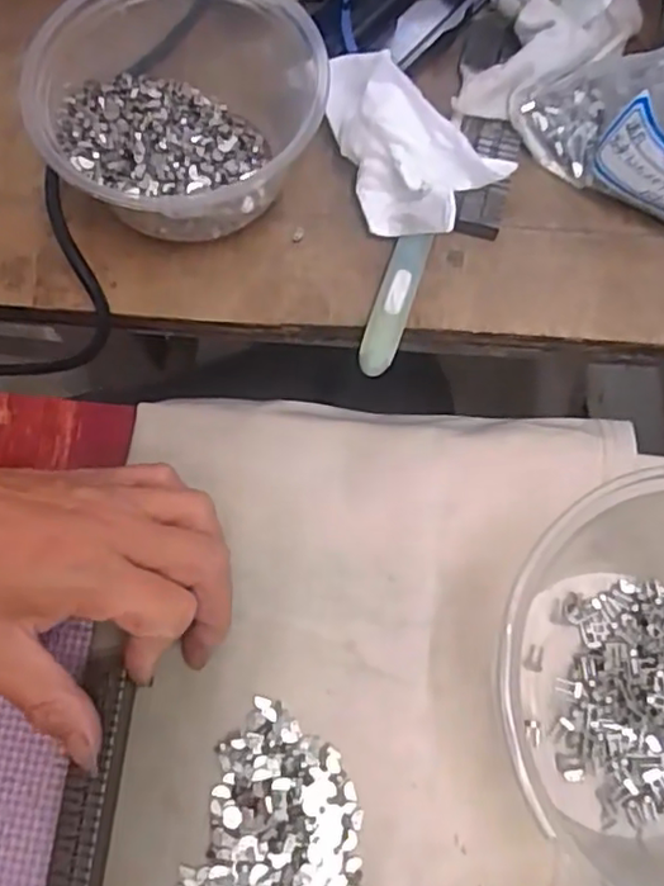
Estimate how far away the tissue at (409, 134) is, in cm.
31.0
